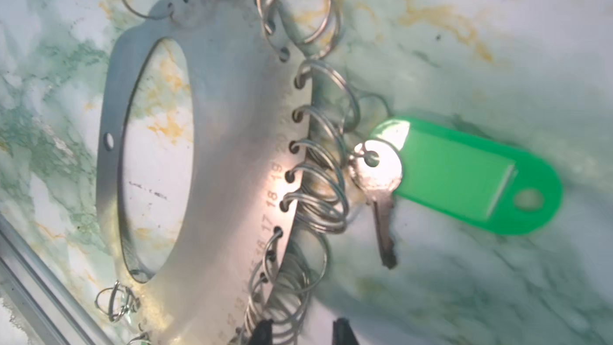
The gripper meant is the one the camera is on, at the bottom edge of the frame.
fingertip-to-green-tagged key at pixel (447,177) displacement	4.1 centimetres right / 4.9 centimetres up / 0.9 centimetres forward
